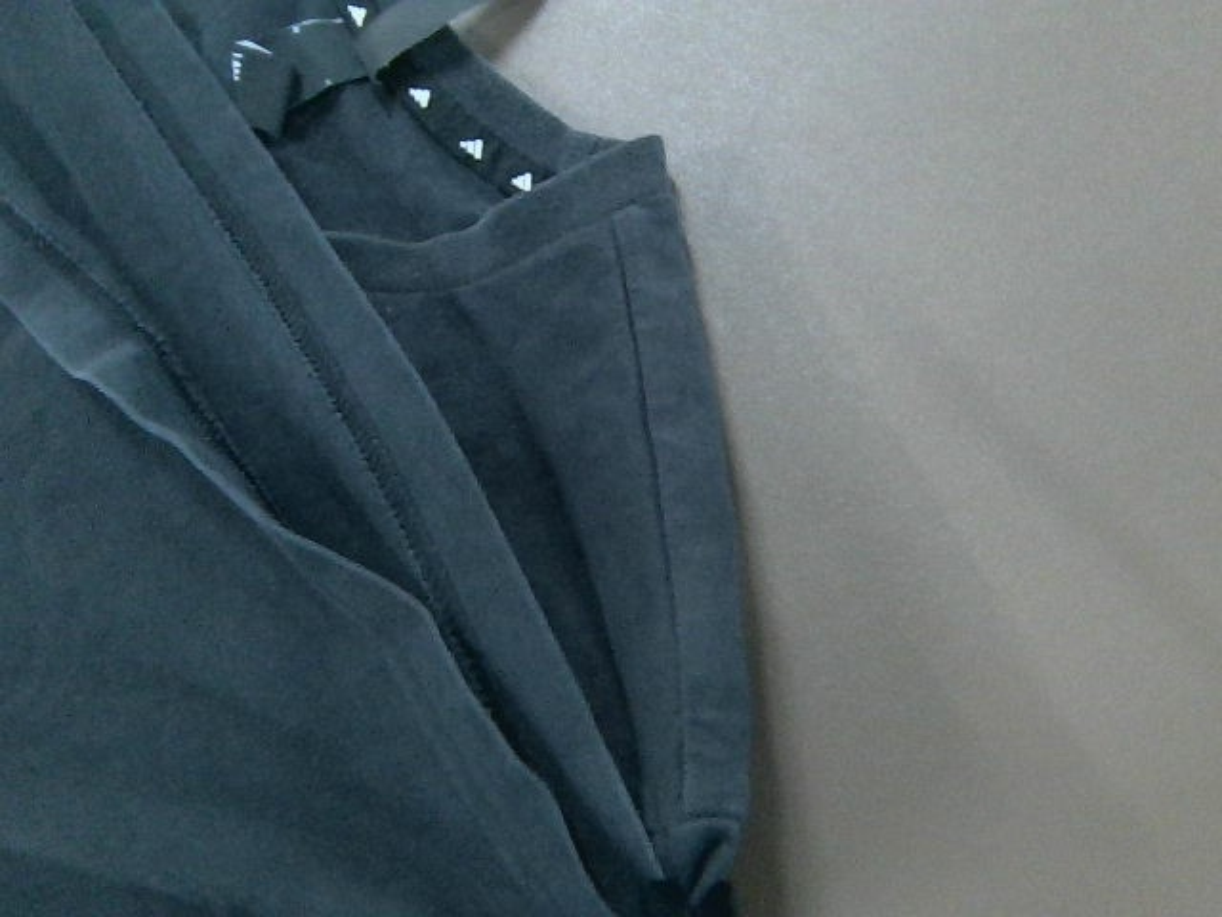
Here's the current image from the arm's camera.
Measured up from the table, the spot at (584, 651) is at 0 in.
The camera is 8 in above the table.
